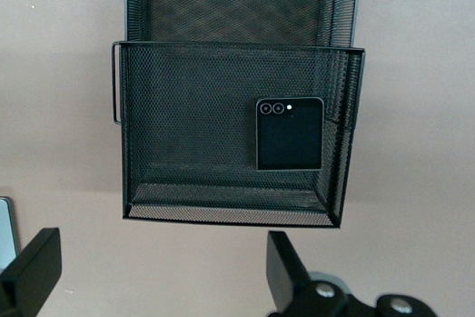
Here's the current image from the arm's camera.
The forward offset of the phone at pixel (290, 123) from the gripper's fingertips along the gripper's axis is 216 millimeters.
